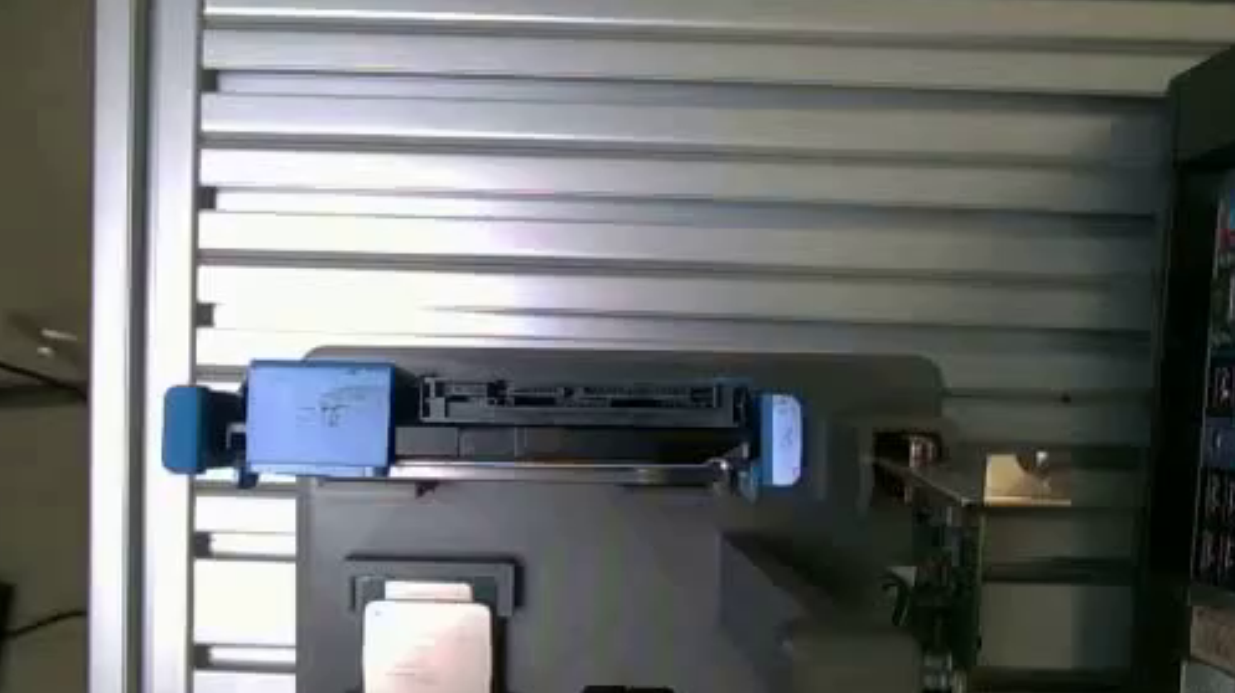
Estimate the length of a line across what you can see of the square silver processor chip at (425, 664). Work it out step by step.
True size ~ 4.1 cm
Edges: (364, 664), (490, 664)
Size in the image = 490 - 364 = 126 px
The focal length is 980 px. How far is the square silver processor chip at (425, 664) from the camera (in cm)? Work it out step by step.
Distance from the camera = focal length * true size / size in the image = 980 * 4.1 / 126 = 31.9 cm
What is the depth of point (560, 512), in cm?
32.9
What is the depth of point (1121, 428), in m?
0.33
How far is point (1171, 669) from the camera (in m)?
0.32
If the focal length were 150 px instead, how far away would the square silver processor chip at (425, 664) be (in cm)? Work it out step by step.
Distance from the camera = focal length * true size / size in the image = 150 * 4.1 / 126 = 4.9 cm
